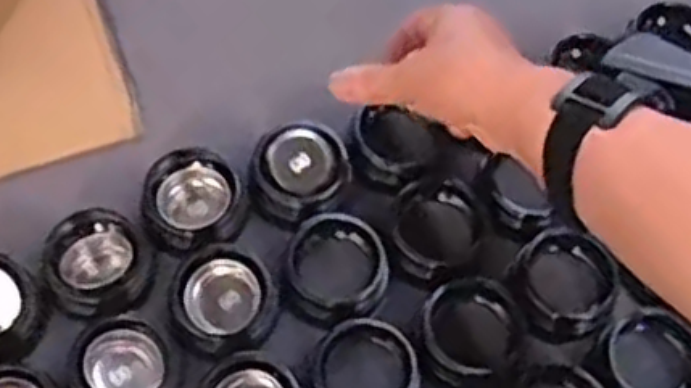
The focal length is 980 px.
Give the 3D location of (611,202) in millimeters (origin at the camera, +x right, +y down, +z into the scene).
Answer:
(123, 4, 456)

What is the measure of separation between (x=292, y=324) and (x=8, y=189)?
21.1cm

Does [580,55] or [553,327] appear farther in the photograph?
[580,55]

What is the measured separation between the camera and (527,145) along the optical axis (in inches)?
20.25

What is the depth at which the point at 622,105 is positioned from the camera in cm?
46.7

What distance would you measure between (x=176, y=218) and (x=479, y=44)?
9.11 inches

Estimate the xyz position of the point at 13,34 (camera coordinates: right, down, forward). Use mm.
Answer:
(-230, -110, 684)

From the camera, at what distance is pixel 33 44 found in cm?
68.5

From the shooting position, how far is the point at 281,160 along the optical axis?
642mm

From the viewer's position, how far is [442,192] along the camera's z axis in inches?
25.54

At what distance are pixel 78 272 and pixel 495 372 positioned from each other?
0.875 feet

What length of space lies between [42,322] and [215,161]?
148 millimetres

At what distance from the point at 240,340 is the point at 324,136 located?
14.6cm

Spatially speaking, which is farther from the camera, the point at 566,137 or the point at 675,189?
the point at 566,137

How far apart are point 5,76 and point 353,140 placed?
9.54 inches

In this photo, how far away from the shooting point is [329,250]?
2.043ft

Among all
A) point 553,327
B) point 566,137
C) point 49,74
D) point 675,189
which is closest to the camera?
point 675,189

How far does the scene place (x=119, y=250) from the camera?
2.067ft

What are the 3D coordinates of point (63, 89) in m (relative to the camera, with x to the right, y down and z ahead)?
(-0.195, -0.072, 0.681)

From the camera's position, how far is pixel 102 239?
2.027 feet

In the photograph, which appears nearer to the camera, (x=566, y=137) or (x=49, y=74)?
(x=566, y=137)

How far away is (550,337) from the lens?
61.9 cm

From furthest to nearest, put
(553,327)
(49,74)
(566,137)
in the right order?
(49,74) > (553,327) > (566,137)
